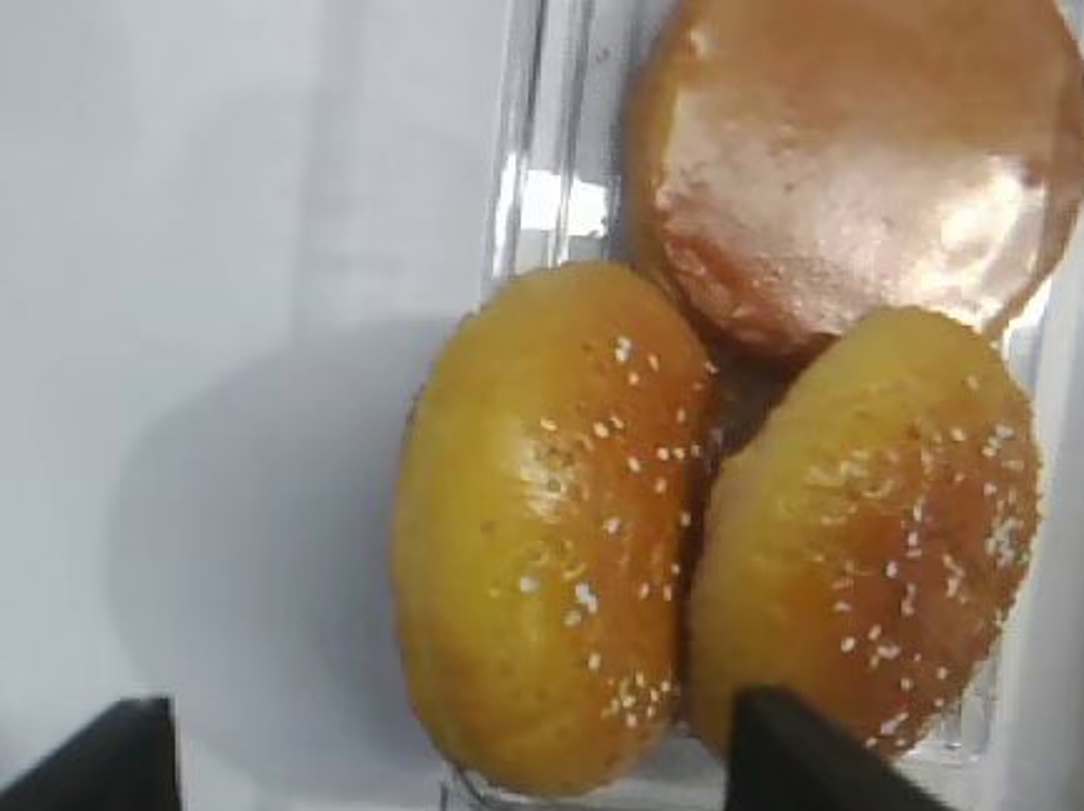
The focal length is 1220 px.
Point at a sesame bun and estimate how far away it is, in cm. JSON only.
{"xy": [559, 451], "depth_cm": 17.9}
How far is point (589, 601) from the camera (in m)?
0.183
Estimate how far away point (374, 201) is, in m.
0.251
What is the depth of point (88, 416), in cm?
25.0
